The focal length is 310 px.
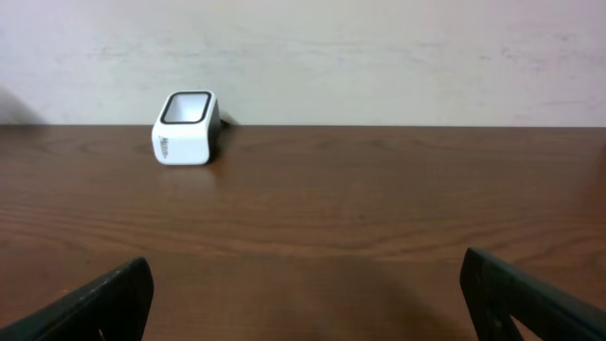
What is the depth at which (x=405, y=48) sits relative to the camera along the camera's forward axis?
0.524 m

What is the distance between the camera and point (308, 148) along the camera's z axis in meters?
0.530

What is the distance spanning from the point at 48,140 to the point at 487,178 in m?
0.771

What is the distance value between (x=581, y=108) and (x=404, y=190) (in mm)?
420

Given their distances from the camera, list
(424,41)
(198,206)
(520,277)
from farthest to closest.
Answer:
(424,41) → (198,206) → (520,277)

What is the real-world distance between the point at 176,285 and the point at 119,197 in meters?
0.196

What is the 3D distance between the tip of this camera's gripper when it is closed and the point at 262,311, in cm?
19.7

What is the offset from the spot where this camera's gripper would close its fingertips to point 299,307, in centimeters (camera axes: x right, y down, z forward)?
(0.0, 8.7, 17.5)

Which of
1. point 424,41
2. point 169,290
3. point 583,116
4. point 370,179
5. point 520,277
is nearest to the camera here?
point 520,277

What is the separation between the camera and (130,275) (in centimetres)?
8.4

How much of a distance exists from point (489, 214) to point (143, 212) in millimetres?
429

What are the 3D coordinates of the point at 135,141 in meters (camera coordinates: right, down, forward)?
(-0.308, -0.052, 0.573)

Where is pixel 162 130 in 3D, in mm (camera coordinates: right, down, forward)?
(-209, -59, 464)

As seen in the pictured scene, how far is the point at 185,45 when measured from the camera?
551 millimetres

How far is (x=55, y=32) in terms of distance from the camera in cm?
55.8

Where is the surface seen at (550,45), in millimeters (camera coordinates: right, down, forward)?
(417, -205, 506)

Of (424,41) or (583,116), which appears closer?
(424,41)

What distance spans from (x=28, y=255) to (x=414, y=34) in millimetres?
609

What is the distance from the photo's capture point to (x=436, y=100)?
0.567 meters

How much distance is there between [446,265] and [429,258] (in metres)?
0.017

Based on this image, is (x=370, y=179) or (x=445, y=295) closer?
(x=445, y=295)

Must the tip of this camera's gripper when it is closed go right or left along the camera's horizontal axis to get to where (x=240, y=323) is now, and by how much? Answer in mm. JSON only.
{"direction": "left", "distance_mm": 51}

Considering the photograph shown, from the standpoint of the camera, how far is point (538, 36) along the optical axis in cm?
50.0

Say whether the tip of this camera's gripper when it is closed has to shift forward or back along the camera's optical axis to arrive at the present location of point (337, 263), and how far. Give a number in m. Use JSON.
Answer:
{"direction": "forward", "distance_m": 0.215}

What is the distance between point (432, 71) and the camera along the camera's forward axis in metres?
0.541

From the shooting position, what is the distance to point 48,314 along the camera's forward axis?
0.212 ft
